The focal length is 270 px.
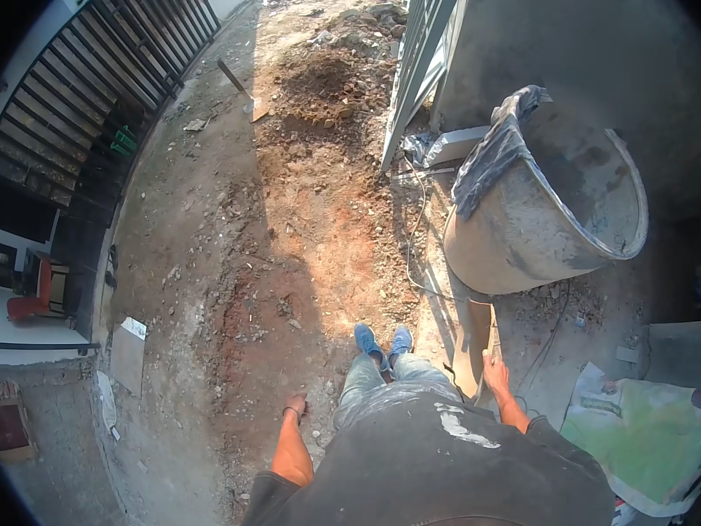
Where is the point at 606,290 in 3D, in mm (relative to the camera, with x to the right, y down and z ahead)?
(1645, 163, 1135)

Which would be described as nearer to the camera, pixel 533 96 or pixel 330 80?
pixel 533 96

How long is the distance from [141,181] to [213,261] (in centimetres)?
104.9

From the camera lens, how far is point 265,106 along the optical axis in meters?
1.706

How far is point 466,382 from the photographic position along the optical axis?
3.216 ft

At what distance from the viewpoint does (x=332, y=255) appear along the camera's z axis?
61.48 inches

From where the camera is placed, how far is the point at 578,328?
44.80 inches

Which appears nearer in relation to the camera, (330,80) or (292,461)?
(292,461)

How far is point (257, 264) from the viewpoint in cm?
159.6

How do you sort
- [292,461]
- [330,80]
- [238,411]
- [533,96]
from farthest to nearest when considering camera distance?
[330,80]
[238,411]
[533,96]
[292,461]

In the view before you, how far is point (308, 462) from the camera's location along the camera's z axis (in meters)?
0.386

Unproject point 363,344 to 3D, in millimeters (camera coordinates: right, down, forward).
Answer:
(62, 420, 1347)

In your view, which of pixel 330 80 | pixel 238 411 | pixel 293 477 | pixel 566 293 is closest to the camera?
pixel 293 477

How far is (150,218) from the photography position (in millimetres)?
1566

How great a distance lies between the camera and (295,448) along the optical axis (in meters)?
0.426

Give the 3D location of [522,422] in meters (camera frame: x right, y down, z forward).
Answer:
(0.337, 0.316, 0.381)

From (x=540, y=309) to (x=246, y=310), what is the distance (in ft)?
5.672

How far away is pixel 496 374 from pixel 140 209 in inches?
90.61

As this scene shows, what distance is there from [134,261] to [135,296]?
258mm

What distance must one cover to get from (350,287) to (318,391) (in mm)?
633

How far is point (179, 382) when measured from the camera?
1.340m

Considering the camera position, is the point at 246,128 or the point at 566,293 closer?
the point at 566,293

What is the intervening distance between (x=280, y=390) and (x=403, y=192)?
138.2 cm
